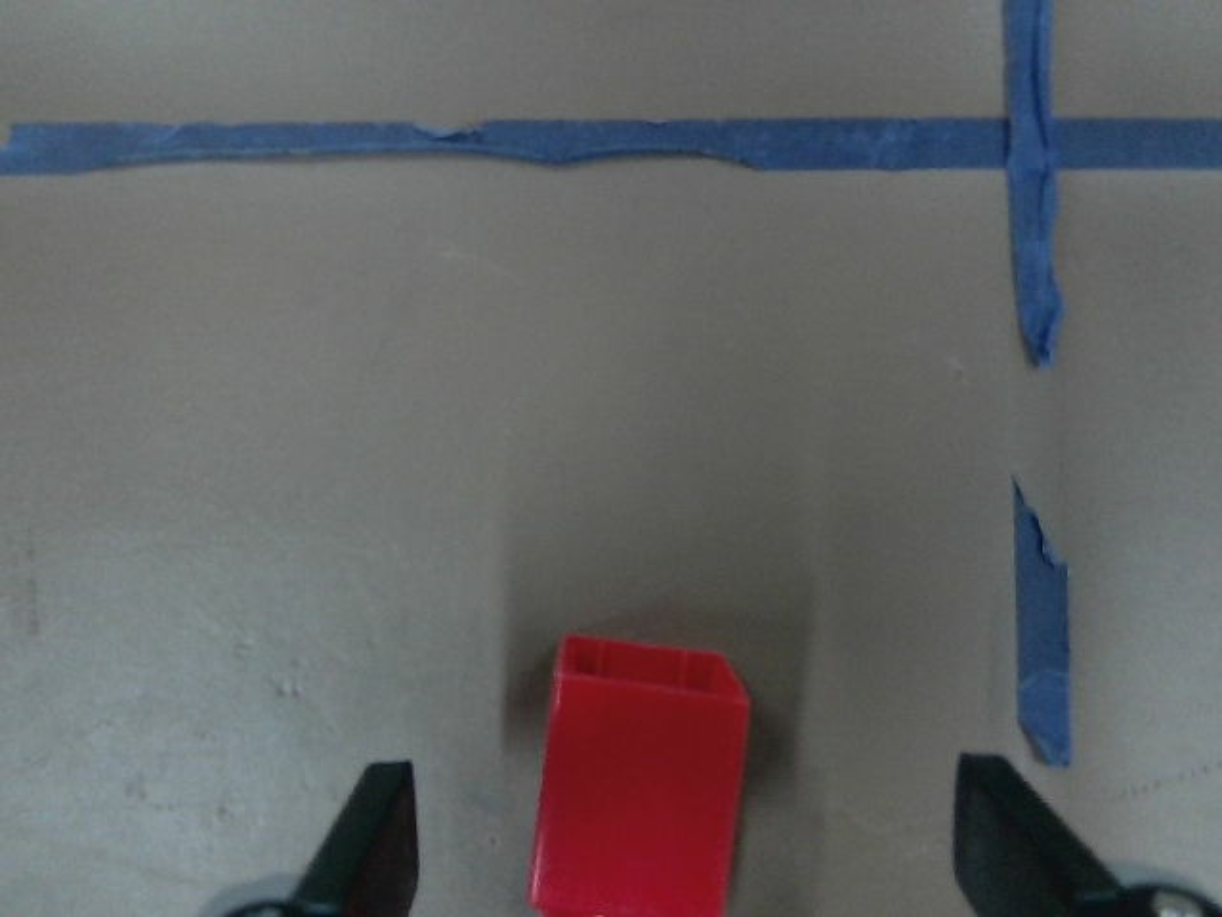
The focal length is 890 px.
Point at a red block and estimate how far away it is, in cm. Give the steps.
Location: (642, 795)
Endpoints: (542, 773), (739, 796)
Size in pixels = √((739 - 542)² + (796 - 773)²) = 198 px
True size ≈ 3.1 cm
Distance from the camera = focal length × true size / size in pixels = 890 × 3.1 / 198 = 13.9 cm
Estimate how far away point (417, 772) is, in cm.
16.9
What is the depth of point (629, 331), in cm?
17.0
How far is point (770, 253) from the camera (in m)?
0.170
